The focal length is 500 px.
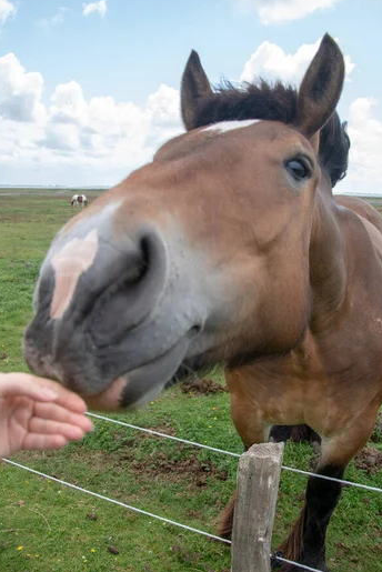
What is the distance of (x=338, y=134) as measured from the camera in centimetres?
326

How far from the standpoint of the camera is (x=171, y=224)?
65.2 inches

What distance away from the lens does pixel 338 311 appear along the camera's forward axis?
3.19m

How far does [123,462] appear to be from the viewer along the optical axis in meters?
5.31

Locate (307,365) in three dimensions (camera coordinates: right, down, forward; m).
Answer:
(0.75, 0.52, 3.19)

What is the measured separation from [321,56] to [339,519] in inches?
157

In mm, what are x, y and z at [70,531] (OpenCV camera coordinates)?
(-1051, 2141, 4285)

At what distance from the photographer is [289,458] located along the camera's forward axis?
543cm

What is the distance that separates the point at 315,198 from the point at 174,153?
103cm

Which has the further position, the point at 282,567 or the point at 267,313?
the point at 282,567

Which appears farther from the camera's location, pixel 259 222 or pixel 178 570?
pixel 178 570

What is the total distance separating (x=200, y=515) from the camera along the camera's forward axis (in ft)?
14.8

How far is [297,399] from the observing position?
11.0 ft

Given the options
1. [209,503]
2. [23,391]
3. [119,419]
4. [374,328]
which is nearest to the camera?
[23,391]

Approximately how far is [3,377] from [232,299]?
3.02ft

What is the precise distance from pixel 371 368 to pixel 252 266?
179cm

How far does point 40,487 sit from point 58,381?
154 inches

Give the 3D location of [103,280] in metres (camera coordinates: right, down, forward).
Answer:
(-0.26, -0.02, 1.46)

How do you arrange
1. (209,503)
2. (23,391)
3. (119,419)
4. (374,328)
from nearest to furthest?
(23,391) < (374,328) < (209,503) < (119,419)

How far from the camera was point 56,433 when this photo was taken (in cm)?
190

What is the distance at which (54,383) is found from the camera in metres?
1.60

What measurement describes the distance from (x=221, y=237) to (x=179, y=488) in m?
3.77
